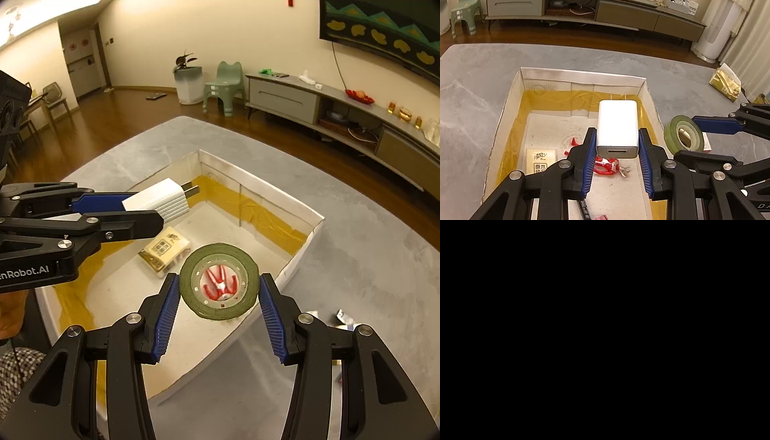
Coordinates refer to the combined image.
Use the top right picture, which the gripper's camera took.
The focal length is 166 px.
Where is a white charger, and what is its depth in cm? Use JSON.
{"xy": [617, 128], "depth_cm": 11.4}
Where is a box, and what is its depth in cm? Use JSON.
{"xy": [584, 75], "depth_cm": 26.7}
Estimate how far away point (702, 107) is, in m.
0.467
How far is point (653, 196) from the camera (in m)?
0.065
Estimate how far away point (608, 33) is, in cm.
162.0
